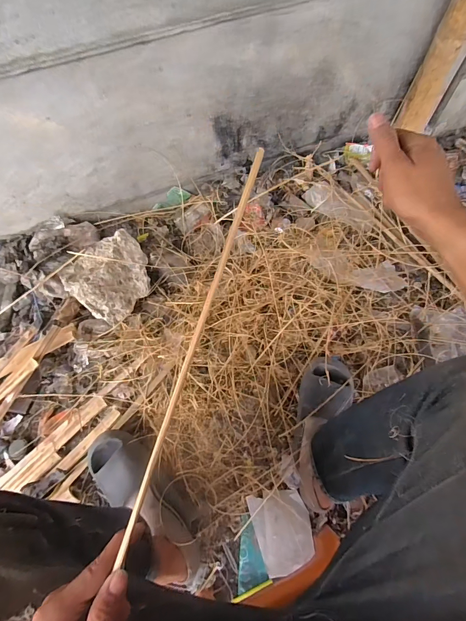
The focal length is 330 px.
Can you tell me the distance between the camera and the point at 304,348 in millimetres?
814

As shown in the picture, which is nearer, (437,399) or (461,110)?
(437,399)

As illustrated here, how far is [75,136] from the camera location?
2.532ft

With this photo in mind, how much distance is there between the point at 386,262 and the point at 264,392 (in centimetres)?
55.0

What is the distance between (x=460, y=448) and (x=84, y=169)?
0.954m

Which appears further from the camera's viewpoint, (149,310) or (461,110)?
(461,110)

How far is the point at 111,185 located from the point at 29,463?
2.407 feet

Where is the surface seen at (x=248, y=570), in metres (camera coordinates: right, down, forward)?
(0.031, 0.527, 0.662)

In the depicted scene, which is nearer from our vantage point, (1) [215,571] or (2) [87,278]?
(1) [215,571]

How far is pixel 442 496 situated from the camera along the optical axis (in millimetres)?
331

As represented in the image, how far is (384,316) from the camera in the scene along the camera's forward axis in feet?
2.690

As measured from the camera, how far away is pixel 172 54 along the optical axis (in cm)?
69.4

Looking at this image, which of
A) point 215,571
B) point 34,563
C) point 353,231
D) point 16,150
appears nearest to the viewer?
point 34,563

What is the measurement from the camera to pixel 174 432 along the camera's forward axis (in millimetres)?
750

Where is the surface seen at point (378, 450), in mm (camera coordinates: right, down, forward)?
(209, 201, 467)

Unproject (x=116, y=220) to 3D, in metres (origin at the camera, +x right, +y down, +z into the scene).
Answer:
(-0.359, -0.278, 1.003)

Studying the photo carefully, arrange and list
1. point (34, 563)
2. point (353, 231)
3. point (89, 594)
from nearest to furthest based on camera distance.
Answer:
point (89, 594) → point (34, 563) → point (353, 231)

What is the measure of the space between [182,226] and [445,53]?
81.9 centimetres

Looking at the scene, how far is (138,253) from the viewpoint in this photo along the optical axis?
893 millimetres

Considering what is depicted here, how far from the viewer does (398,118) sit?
3.369ft

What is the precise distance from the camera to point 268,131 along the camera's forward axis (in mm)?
948

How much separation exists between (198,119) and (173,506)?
92.3cm

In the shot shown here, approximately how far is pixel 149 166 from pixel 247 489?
86.1cm
